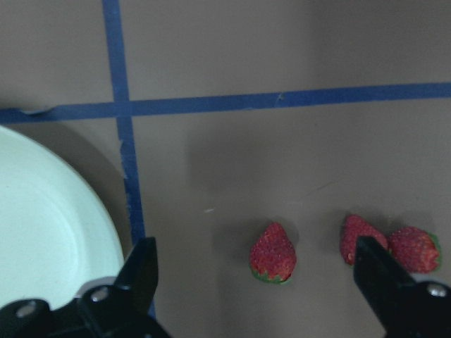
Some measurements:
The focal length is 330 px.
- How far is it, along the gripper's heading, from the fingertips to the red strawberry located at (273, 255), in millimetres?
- ~47 mm
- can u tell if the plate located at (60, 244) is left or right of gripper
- left
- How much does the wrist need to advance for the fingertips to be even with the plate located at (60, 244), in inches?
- ~2.2 in
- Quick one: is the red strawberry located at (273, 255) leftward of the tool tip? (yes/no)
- no
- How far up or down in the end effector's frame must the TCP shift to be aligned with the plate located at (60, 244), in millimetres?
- down by 25 mm
